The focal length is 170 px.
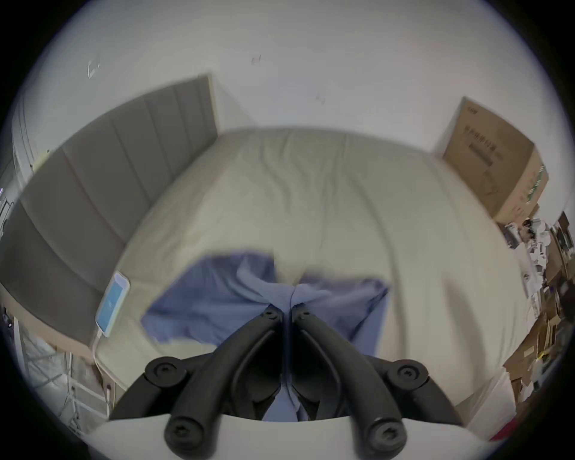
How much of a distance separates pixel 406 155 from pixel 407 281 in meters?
0.789

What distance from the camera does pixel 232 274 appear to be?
12.04 inches

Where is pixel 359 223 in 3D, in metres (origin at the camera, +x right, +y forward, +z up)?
(0.182, 0.407, 0.018)

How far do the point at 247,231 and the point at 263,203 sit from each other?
0.335 feet

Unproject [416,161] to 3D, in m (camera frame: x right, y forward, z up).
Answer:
(0.708, 0.712, 0.383)

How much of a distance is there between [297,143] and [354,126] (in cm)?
39.3

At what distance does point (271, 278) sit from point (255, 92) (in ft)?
3.016

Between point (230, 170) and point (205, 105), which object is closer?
point (230, 170)

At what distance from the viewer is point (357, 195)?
0.478 metres

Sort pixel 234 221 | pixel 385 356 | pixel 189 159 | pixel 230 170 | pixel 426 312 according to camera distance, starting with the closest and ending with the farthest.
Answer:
pixel 385 356, pixel 426 312, pixel 234 221, pixel 230 170, pixel 189 159

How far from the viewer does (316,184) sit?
0.504 m

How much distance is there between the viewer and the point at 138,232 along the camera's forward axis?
0.389 metres

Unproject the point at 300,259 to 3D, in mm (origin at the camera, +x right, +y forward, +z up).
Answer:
(25, 345, -59)

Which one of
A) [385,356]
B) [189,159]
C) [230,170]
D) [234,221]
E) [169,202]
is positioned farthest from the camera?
[189,159]

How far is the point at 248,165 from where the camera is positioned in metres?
0.583

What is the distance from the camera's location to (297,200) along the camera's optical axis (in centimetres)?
45.7

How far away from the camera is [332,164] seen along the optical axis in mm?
592

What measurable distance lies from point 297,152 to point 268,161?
13.7 cm

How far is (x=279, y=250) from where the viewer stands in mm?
358

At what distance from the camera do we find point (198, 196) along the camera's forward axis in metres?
0.479

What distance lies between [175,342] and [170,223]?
32.0cm

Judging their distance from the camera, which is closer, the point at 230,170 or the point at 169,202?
the point at 169,202

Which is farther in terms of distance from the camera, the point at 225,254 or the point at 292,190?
the point at 292,190
